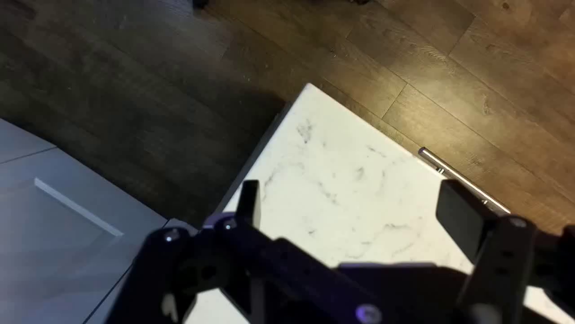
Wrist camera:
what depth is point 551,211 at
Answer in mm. 1240
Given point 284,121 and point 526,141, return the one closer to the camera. point 284,121
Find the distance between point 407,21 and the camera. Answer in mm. 1100
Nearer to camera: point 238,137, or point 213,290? point 213,290
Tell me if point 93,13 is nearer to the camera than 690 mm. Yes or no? No.
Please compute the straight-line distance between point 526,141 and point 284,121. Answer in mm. 1251
